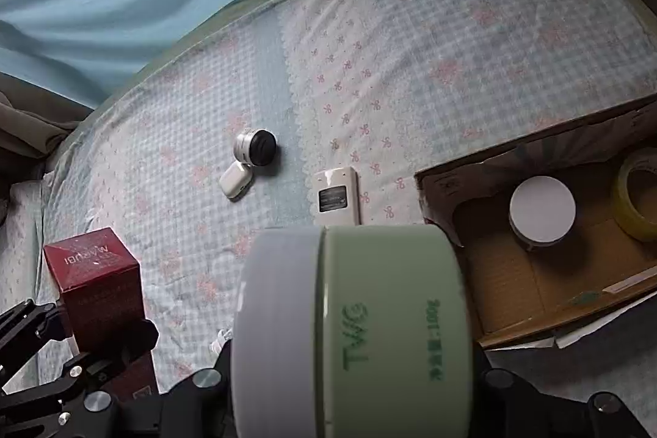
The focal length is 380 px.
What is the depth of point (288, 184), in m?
0.534
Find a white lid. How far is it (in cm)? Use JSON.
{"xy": [272, 361], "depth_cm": 6.4}
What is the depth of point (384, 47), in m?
0.527
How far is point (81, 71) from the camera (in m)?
0.978
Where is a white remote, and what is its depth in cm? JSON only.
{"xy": [336, 187], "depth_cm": 48.3}
